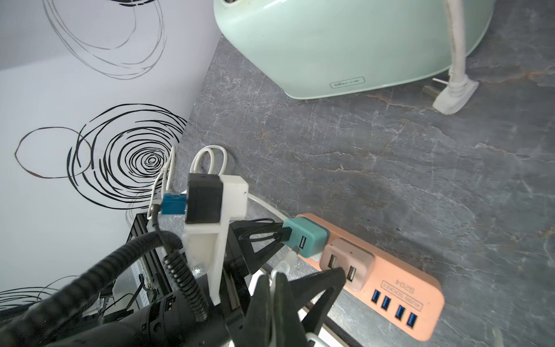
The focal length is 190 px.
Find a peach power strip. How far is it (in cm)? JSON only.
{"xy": [399, 288], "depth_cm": 18.4}
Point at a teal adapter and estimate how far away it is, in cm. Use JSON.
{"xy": [309, 237], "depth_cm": 20.4}
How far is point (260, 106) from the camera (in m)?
0.36
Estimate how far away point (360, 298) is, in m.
0.20
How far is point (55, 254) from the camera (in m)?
0.54
